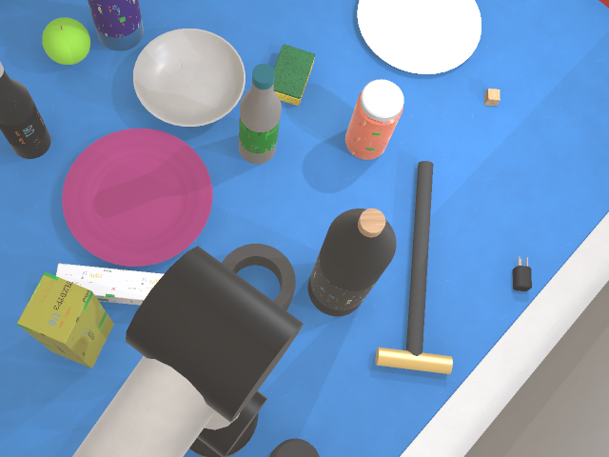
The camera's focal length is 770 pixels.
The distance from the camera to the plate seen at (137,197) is 47 inches.
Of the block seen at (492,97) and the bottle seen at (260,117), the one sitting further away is the block.
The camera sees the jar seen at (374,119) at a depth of 44 inches.
